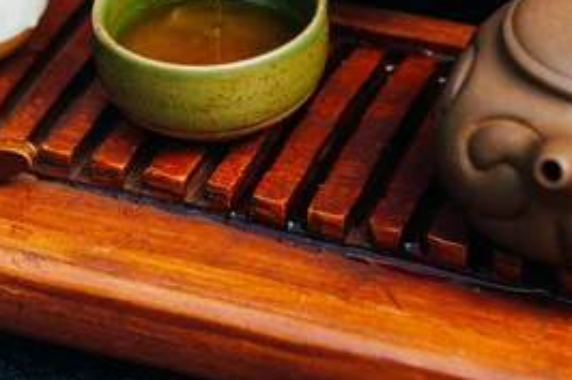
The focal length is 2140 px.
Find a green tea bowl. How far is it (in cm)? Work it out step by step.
Pixel: (211, 84)
Edges: (95, 52), (327, 37)
Span in the image = √((327 − 95)² + (52 − 37)²) = 232 px
True span ≈ 6.6 cm
Depth = focal length × true span / span in the image = 2140 × 6.6 / 232 = 60.9 cm
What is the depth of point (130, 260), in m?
0.570
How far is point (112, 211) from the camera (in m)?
0.597
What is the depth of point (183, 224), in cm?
59.1
